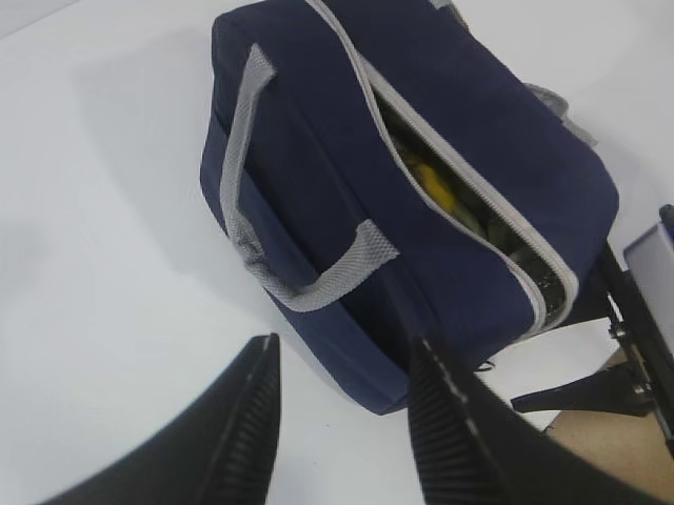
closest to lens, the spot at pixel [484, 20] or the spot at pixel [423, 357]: spot at pixel [423, 357]
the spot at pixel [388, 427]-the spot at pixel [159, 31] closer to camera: spot at pixel [388, 427]
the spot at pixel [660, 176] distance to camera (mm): 494
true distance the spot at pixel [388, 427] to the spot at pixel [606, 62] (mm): 429
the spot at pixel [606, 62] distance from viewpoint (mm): 541
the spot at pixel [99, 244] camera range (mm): 423
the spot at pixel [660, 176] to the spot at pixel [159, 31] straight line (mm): 501
